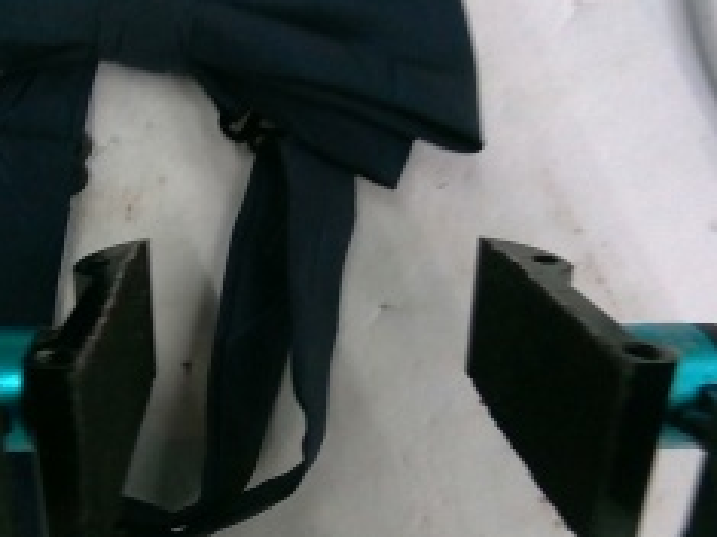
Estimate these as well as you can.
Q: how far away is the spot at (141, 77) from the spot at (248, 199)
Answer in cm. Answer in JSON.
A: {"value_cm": 3.3}
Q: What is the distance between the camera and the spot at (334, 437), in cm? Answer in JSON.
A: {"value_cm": 12.4}
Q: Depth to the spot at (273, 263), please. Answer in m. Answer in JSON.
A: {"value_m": 0.120}
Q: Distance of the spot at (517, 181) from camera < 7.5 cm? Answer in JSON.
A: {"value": false}
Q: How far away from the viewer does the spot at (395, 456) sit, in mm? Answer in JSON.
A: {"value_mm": 126}
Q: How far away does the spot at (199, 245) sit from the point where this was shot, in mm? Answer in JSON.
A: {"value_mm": 122}
